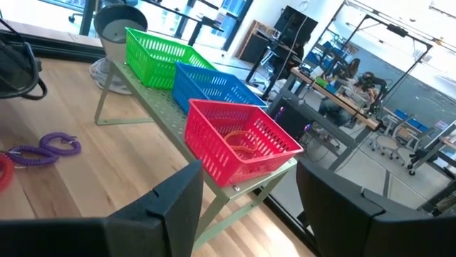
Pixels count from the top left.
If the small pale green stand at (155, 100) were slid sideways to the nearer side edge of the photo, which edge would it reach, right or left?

Left

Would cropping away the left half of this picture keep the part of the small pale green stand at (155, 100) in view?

No

